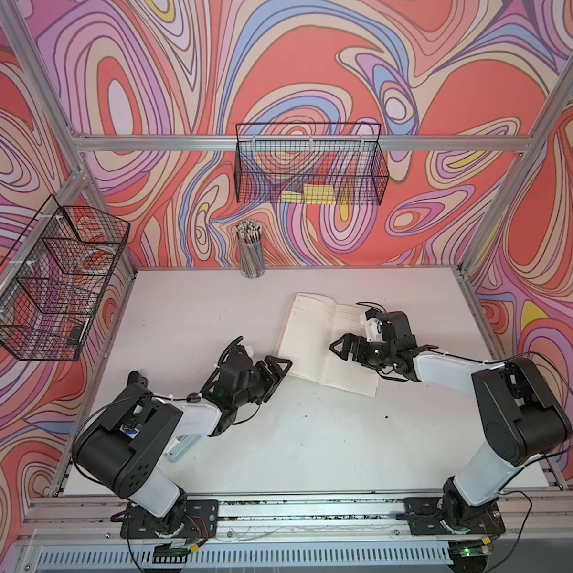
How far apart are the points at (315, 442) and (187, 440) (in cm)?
30.7
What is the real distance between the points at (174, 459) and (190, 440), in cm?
5.2
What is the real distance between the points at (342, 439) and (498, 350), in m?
0.593
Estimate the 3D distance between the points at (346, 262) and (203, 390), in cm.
72.6
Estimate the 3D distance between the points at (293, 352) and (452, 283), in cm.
64.0
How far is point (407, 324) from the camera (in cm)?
76.6
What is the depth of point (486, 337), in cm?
107.3
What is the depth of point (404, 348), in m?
0.765
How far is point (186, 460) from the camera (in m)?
0.831
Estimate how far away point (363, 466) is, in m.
0.821
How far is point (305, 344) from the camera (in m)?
0.975
